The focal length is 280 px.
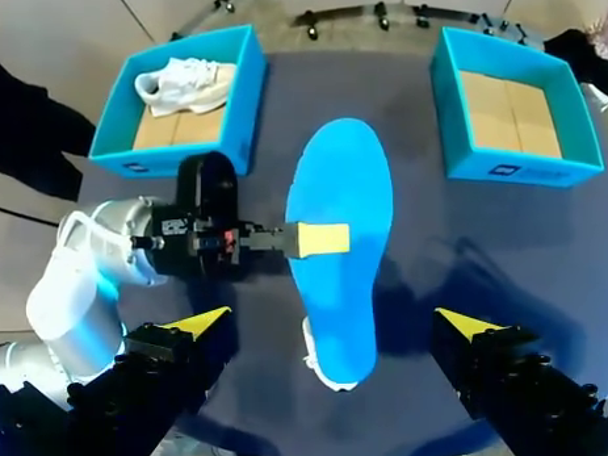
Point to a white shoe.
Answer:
(310, 346)

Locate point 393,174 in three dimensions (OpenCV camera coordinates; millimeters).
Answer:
(175, -106, 518)

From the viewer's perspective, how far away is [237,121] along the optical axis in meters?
0.48

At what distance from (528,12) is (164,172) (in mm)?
2495

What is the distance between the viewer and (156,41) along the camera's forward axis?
5.029 feet

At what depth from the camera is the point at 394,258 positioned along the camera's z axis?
49.5 centimetres

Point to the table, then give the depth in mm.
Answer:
(473, 246), 472 mm

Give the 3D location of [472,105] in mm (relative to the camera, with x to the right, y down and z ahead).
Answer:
(382, -280, 505)

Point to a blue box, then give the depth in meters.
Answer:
(172,159), 0.489 meters

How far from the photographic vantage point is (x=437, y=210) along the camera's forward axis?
0.49 meters

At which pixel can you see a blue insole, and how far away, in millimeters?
[342,180], 222 millimeters

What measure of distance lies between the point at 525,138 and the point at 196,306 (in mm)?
843

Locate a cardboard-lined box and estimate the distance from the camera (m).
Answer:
(525, 168), 0.389 m

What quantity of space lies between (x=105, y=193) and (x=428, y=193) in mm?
814

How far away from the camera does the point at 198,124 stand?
1.964ft

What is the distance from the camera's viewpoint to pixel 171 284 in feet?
1.82

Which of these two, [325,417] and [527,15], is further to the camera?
[527,15]

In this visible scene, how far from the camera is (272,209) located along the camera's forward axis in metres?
0.54

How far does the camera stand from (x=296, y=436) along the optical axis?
18.38 inches

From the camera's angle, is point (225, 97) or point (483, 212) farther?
point (225, 97)

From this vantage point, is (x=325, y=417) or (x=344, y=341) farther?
(x=325, y=417)

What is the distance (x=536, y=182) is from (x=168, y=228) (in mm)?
671
